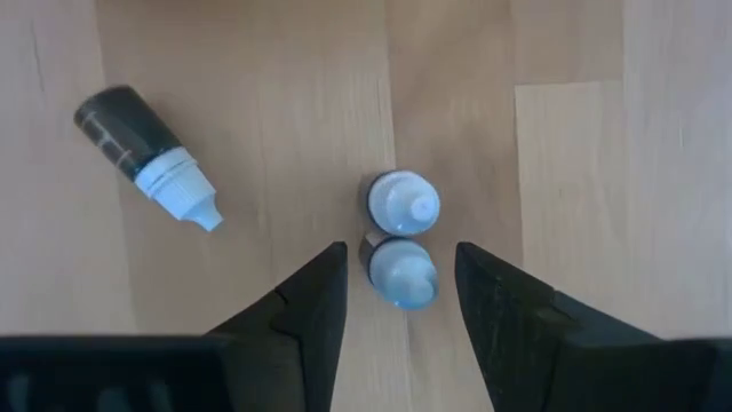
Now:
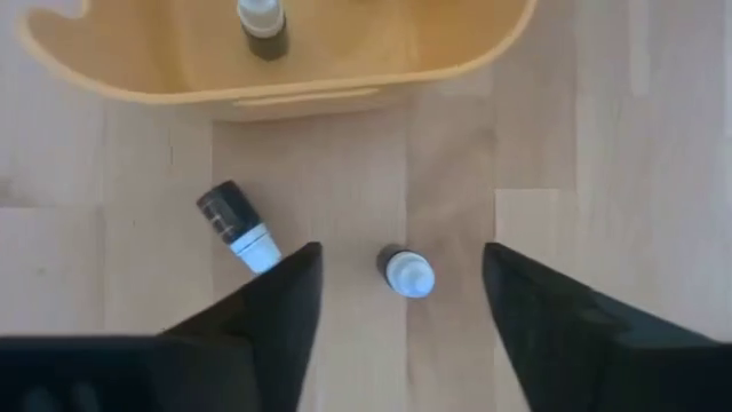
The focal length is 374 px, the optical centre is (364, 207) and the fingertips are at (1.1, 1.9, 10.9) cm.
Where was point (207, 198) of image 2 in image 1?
[87, 110]
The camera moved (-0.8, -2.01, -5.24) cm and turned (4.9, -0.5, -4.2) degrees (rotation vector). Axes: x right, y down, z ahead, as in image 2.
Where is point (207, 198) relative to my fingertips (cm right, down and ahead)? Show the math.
Match in image 1: (87, 110)
Lens distortion: small
With the camera's turn undone = (87, 110) rotated by (-4.9, 0.5, 4.2) degrees = (104, 125)
Shift in x = 104 - 207 = -103 px
Pixels from centre = 104 - 364 = -260 px
Depth = (focal length · move right - pixels from centre · move ahead) / shift = (374 · (-0.8) - (-260) · (-5.24)) / (-103) = (-299.2 - 1362.4) / (-103) = -1661.6 / (-103) = 16.1 cm
Right of the camera = (x - centre x) · depth / focal length = (207 - 364) · 16.1 / 374 = -6.8 cm
Down from the camera = (y - centre y) · depth / focal length = (198 - 207) · 16.1 / 374 = -0.4 cm
Offset = (right, down, depth) - fingertips = (-6.8, -0.4, 16.1) - (1.1, 1.9, 10.9) = (-7.9, -2.3, 5.2) cm
Between the fingers? no
